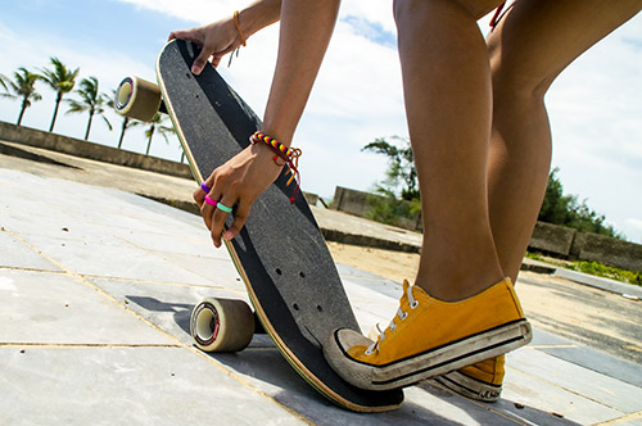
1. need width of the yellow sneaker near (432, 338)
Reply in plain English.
About 10.9 centimeters, judging by the image.
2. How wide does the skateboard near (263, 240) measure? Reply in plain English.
23.2 centimeters, roughly.
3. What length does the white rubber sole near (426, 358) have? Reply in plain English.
It's 23.5 centimeters long.
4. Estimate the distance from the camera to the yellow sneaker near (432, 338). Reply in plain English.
Around 96.9 centimeters.
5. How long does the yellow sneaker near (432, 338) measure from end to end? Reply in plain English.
Estimated 23.7 centimeters.
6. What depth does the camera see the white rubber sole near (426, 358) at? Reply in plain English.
I'd say 96.1 centimeters.
